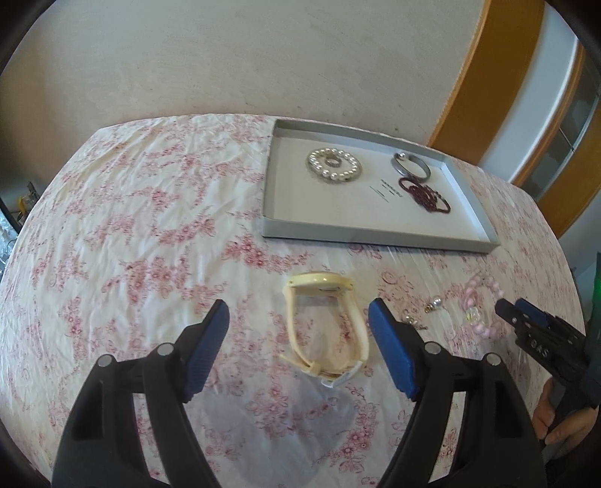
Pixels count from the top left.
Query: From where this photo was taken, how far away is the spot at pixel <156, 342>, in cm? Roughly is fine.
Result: 14 cm
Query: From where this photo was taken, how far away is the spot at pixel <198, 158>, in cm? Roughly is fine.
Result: 26 cm
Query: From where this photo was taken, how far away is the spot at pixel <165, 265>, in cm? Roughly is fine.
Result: 17 cm
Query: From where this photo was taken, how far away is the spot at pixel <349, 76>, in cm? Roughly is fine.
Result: 31 cm
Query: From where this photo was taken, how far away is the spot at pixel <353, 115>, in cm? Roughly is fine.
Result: 37 cm
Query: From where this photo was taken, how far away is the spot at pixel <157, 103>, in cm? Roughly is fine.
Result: 31 cm
